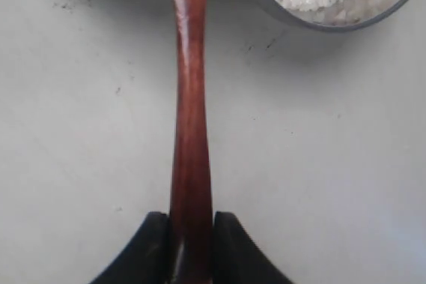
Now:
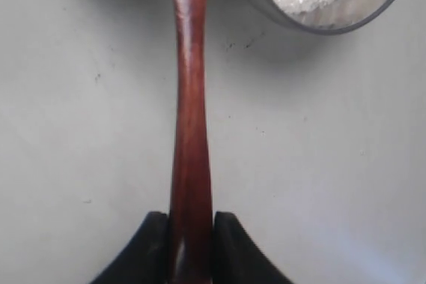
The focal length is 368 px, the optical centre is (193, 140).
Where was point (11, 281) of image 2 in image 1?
out of view
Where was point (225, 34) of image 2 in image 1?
[243, 36]
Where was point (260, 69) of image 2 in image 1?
[284, 68]
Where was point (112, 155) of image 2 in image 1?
[137, 164]
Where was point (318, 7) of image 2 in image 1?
[338, 0]
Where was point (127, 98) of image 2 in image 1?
[148, 108]
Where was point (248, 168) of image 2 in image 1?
[280, 170]
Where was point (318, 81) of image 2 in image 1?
[352, 75]
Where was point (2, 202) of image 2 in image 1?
[38, 212]
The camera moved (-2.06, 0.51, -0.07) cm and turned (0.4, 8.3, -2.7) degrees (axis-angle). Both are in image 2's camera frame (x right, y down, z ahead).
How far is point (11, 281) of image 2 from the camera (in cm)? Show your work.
Same point in image 1: out of view, so can't triangulate
Depth ≈ 23.3 cm
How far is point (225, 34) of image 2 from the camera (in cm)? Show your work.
Same point in image 1: (243, 36)
Lens distortion: small
Corrected for the turn = (243, 36) rotated by (-0.4, -8.3, 2.7) degrees = (194, 41)
Disparity in x = 194 − 225 = -31 px
Pixels from centre = 194 − 193 = 1 px
Depth = (focal length × move right − pixels from centre × move ahead) / disparity = (368 × (-2.06) − 1 × (-0.07)) / (-31) = (-758.08 − (-0.07)) / (-31) = -758.01 / (-31) = 24.5 cm
